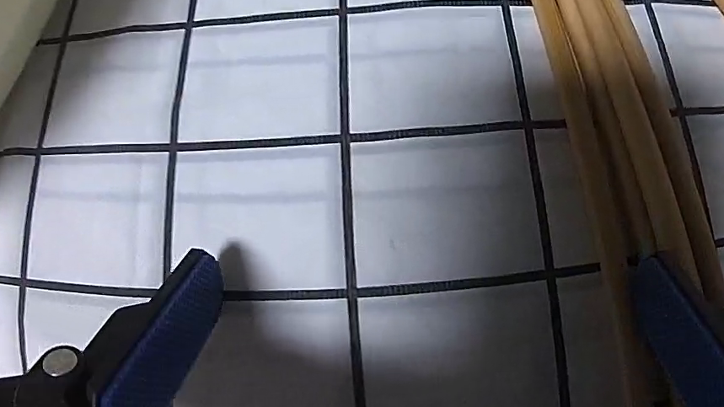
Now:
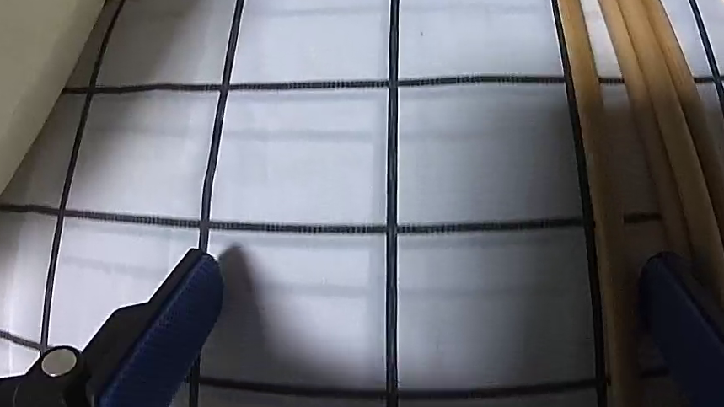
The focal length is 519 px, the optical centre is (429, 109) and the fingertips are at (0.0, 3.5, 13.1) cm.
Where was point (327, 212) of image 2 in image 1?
[285, 127]
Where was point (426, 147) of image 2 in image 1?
[375, 64]
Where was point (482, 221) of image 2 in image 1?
[431, 126]
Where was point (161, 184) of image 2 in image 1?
[133, 114]
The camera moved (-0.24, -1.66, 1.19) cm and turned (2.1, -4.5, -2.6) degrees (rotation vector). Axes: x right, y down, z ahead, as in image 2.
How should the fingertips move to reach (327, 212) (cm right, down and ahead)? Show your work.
Match in image 1: (285, 127)
Lens distortion: small
With the camera's turn undone = (285, 127) rotated by (-2.1, 4.5, 2.6) degrees = (327, 140)
Disparity in y = 140 - 212 = -72 px
Pixels from centre = 140 - 109 = 31 px
Depth = (focal length * move down - pixels from centre * move ahead) / disparity = (519 * (-1.66) - 31 * 1.19) / (-72) = (-861.54 - 36.89) / (-72) = -898.43 / (-72) = 12.5 cm
Right of the camera = (x - centre x) * depth / focal length = (327 - 429) * 12.5 / 519 = -2.5 cm
Down from the camera = (y - centre y) * depth / focal length = (212 - 109) * 12.5 / 519 = 2.5 cm
From the fingertips = (right, down, depth) - fingertips = (-2.5, 2.5, 12.5) - (0.0, 3.5, 13.1) = (-2.5, -1.0, -0.6) cm
If I closed now, would that point be between the fingertips? maybe
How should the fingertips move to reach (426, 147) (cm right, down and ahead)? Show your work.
Match in image 1: (375, 64)
Lens distortion: small
With the camera's turn undone = (375, 64) rotated by (-2.1, 4.5, 2.6) degrees = (418, 82)
Disparity in y = 82 - 147 = -65 px
Pixels from centre = 82 - 109 = -27 px
Depth = (focal length * move down - pixels from centre * move ahead) / disparity = (519 * (-1.66) - (-27) * 1.19) / (-65) = (-861.54 - (-32.13)) / (-65) = -829.41 / (-65) = 12.8 cm
Right of the camera = (x - centre x) * depth / focal length = (426 - 429) * 12.8 / 519 = -0.1 cm
Down from the camera = (y - centre y) * depth / focal length = (147 - 109) * 12.8 / 519 = 0.9 cm
From the fingertips = (right, down, depth) - fingertips = (-0.1, 0.9, 12.8) - (0.0, 3.5, 13.1) = (-0.1, -2.6, -0.3) cm
If I closed now, would that point be between the fingertips? no
